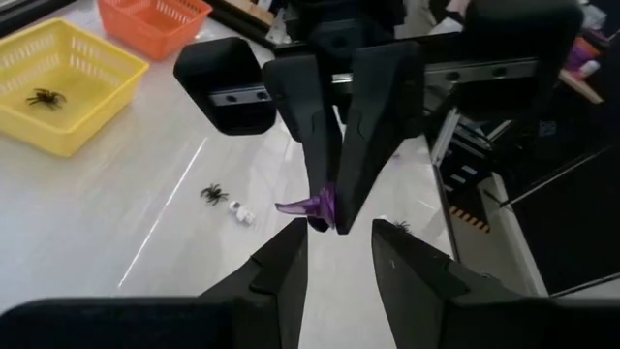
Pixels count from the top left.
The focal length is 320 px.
left/right + up/down from the gripper axis to the black spider at pixel x=44, y=97
Options: left by 32cm, then down by 2cm | right by 32cm, then down by 2cm | right by 32cm, then up by 2cm | left by 32cm, then up by 2cm
left by 32cm, then up by 2cm
After a 70cm push forward along its pointing axis, is the end effector still shy of the black spider at pixel x=44, y=97?
Options: Yes | No
No
